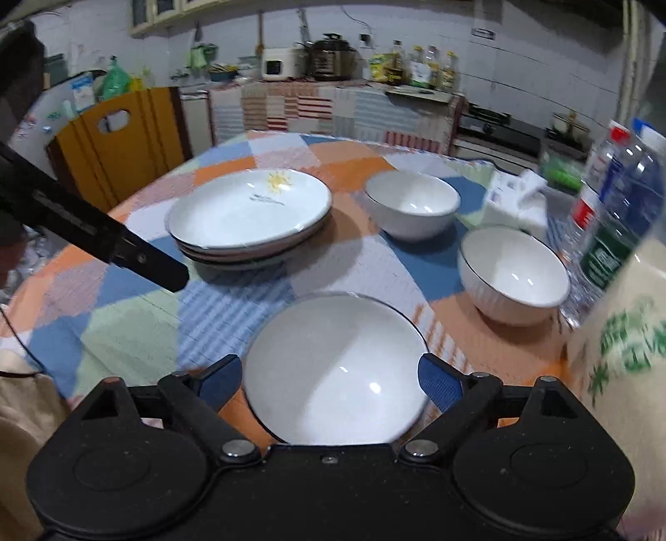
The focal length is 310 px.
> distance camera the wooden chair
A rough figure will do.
Its depth is about 597 millimetres.
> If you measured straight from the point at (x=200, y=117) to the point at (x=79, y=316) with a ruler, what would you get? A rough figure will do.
I get 1775 millimetres.
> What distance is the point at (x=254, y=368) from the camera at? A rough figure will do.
Roughly 196 millimetres from the viewpoint.
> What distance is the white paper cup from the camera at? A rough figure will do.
I'd need a view that shows the white paper cup, and this one doesn't.
